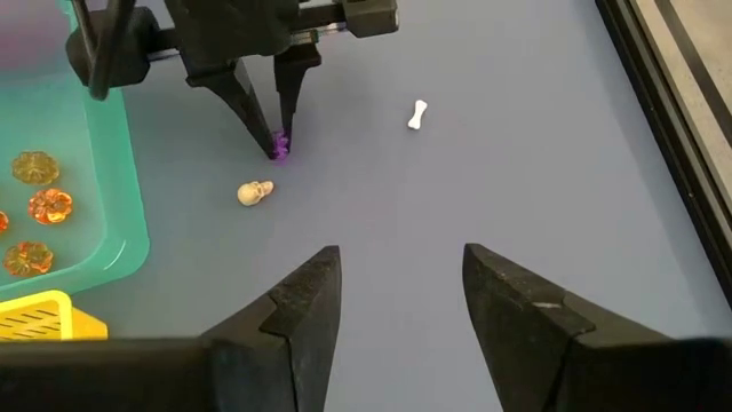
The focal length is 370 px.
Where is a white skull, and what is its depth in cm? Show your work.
Location: (253, 192)
Endpoints: (238, 193), (270, 193)
Span in pixels = 270 - 238 = 32 px
True span ~ 2.2 cm
Depth = focal length * true span / span in pixels = 370 * 2.2 / 32 = 25.4 cm
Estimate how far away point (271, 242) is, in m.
0.258
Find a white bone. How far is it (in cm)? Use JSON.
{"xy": [420, 107], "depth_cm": 29.5}
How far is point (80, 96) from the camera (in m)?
0.284
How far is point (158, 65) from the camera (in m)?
0.298
